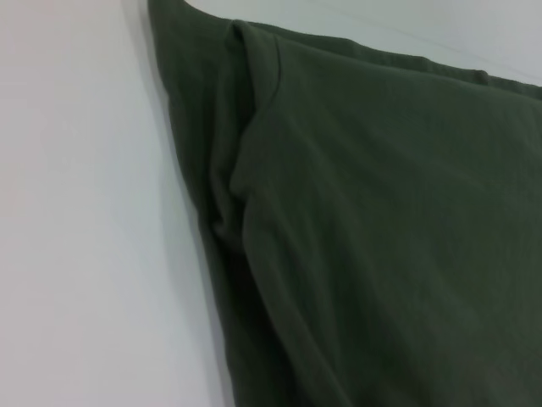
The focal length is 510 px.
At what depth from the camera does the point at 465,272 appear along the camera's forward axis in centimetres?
27.7

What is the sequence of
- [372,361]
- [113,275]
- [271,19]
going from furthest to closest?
[271,19] → [372,361] → [113,275]

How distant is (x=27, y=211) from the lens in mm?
185

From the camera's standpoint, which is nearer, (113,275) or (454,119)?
(113,275)

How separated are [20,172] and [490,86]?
0.348 metres

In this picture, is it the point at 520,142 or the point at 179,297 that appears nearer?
the point at 179,297

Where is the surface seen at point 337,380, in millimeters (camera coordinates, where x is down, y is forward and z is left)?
(69, 207, -29)

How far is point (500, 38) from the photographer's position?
1.522ft

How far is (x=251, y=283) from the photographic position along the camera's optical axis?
21.4 cm

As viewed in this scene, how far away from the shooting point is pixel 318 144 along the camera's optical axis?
270 millimetres

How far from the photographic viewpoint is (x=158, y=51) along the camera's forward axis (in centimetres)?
25.2

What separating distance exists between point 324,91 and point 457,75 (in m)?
0.145

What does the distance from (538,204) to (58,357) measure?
31.3 cm

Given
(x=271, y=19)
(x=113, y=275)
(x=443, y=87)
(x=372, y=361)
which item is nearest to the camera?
(x=113, y=275)

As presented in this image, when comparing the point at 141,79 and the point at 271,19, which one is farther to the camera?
the point at 271,19

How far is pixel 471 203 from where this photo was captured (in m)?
0.310

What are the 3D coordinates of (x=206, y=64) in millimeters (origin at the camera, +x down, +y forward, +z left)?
(-72, 259, 30)

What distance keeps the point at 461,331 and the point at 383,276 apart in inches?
1.90

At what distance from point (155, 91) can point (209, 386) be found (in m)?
0.134

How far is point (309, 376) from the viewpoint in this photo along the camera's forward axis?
20.2cm

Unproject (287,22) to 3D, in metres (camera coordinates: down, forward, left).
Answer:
(-0.114, 0.321, -0.014)

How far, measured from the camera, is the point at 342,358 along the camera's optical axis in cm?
21.4

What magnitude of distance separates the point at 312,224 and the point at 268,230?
0.082 feet
